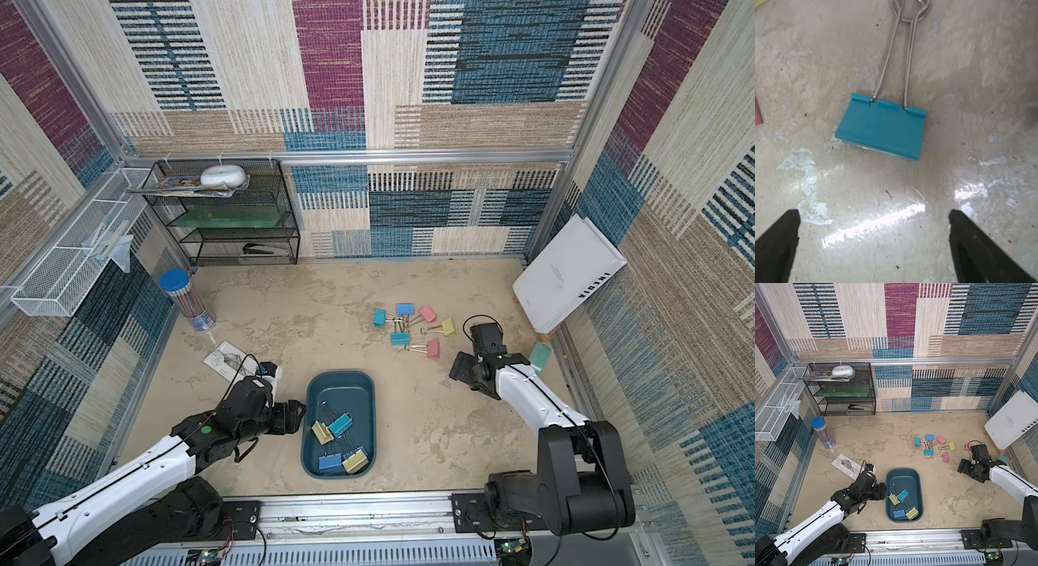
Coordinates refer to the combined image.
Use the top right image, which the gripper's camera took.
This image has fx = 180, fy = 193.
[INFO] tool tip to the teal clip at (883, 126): 5.0 cm
